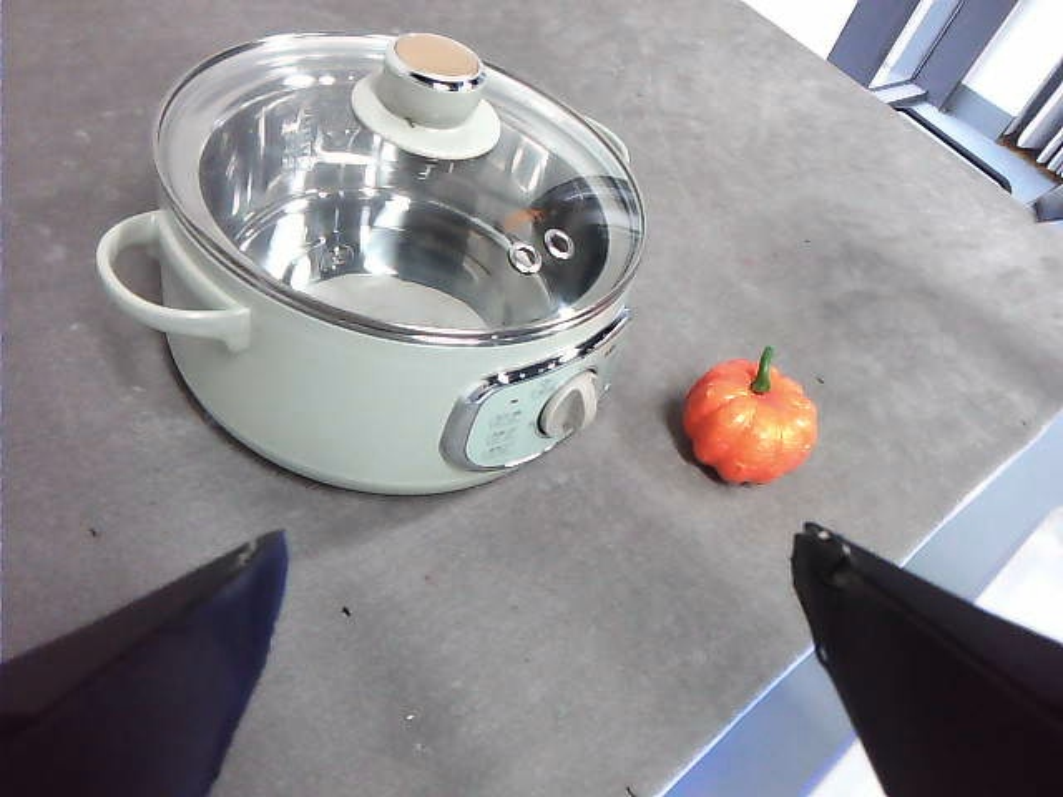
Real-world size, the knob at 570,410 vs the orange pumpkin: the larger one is the orange pumpkin.
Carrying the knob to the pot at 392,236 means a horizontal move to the left in the frame.
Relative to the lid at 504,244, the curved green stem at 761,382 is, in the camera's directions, 6.2 inches to the right, 3.5 inches down and 0.7 inches back.
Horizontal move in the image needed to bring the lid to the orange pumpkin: right.
